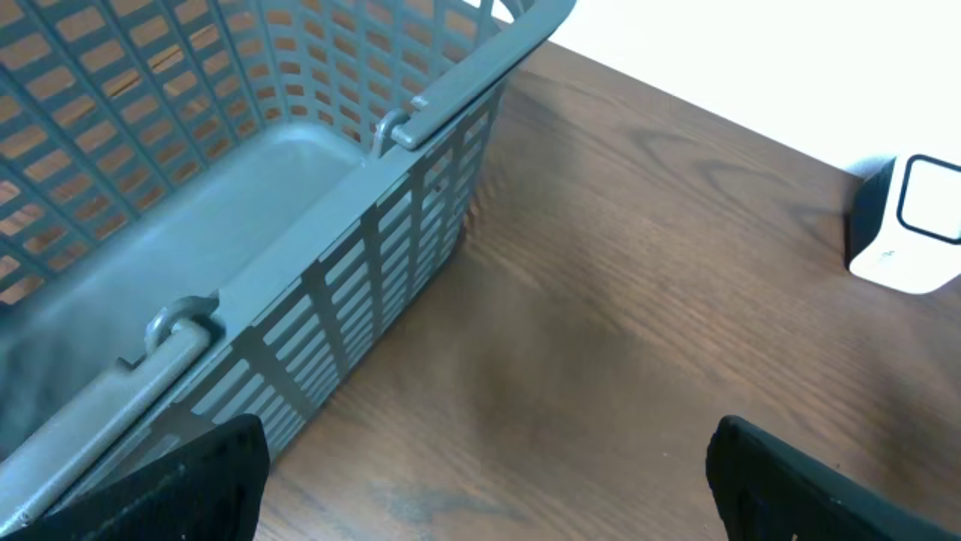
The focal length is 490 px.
Operator: How much should the claw move across and up or down to aim at the large grey slatted basket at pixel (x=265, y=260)?
Robot: 0.072 metres to the left / 0.005 metres up.
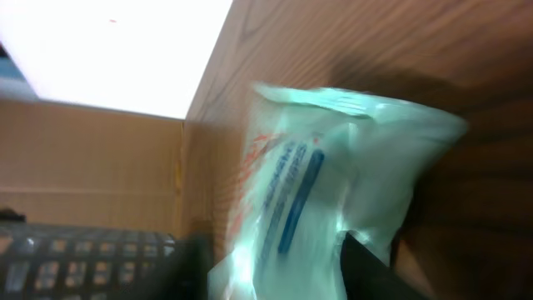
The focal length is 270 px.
Operator: How much should the claw move across and up or down to aim at the teal packet?
Robot: 0.028 metres to the right / 0.031 metres up.
